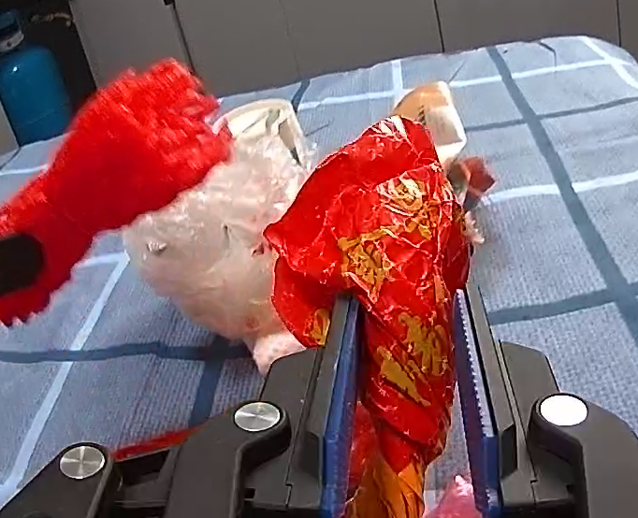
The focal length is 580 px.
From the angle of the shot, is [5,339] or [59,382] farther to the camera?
[5,339]

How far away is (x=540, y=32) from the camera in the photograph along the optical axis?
1.146 meters

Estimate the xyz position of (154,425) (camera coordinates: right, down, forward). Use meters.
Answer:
(-0.081, 0.083, 0.269)

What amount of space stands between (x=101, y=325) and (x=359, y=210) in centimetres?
27.3

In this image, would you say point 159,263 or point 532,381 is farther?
point 159,263

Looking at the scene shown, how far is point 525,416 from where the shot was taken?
0.258 ft

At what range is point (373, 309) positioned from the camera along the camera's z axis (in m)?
0.115

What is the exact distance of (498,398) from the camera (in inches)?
3.21

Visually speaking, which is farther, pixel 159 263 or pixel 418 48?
pixel 418 48

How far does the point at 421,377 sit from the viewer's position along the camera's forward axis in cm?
11.6

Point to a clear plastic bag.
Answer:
(211, 260)

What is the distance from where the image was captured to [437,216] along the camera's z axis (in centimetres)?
12.6

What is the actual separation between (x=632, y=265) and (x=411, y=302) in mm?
206

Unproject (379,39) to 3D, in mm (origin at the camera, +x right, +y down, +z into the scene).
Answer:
(142, -537, 1345)

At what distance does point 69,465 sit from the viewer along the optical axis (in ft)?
0.234

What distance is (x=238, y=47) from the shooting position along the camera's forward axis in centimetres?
155.6

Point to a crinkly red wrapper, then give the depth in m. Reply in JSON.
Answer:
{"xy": [389, 241], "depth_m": 0.122}

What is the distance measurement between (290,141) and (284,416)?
0.259 metres

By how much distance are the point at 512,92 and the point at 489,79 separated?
0.132 ft
